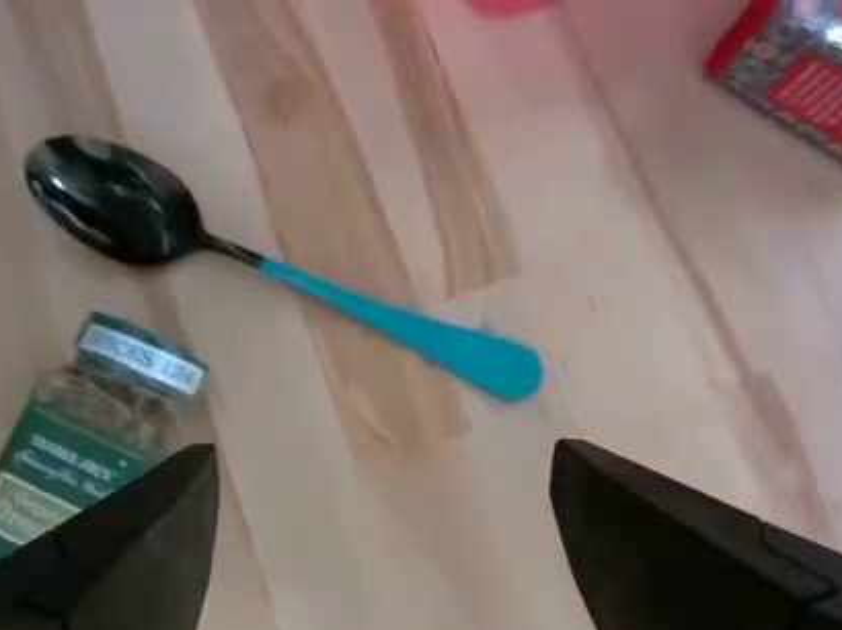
the teal-handled spoon camera range	23 cm.
pre-approach gripper alignment for the teal-handled spoon	Left by 9 cm and up by 3 cm.
